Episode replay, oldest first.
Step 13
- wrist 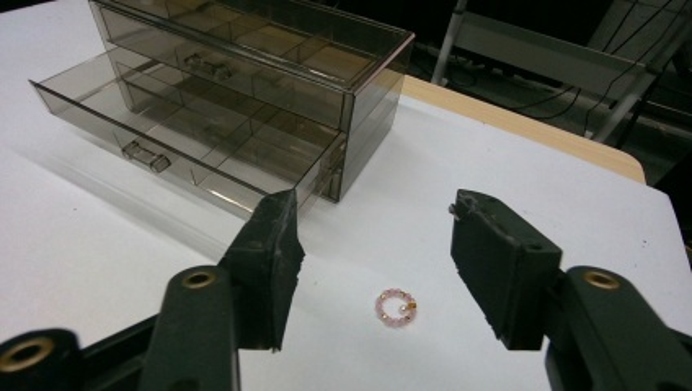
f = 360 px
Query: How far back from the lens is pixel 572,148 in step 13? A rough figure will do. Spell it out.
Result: forty-five centimetres
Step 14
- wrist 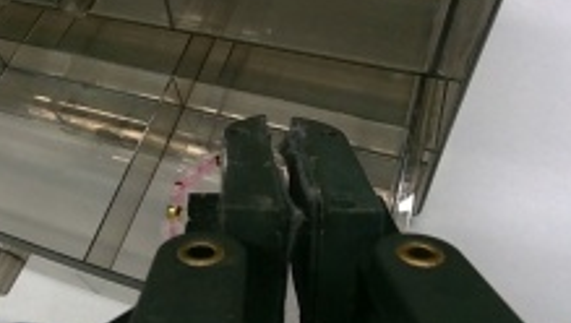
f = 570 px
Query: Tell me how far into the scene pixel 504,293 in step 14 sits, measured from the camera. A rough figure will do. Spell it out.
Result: nineteen centimetres
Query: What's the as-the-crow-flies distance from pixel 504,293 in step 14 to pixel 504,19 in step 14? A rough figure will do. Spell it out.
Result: thirteen centimetres
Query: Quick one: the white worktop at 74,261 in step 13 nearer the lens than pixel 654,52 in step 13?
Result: yep
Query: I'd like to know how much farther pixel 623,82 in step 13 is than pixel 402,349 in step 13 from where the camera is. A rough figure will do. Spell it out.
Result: one hundred twenty-three centimetres
